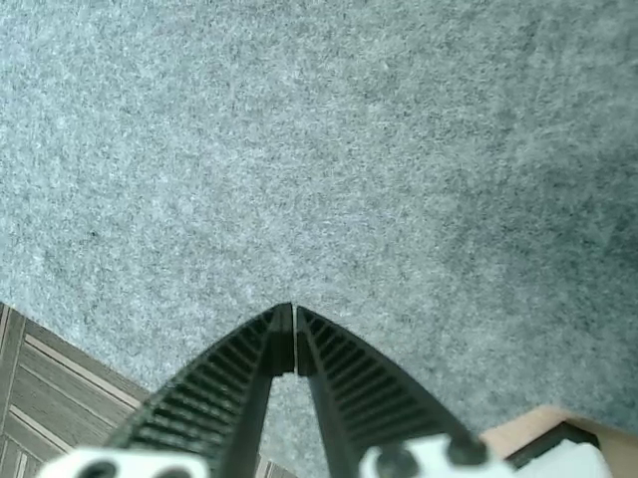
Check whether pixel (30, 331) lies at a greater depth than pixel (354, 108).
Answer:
Yes
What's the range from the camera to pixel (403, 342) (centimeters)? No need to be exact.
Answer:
22 cm
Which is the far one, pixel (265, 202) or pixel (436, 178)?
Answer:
Pixel (265, 202)
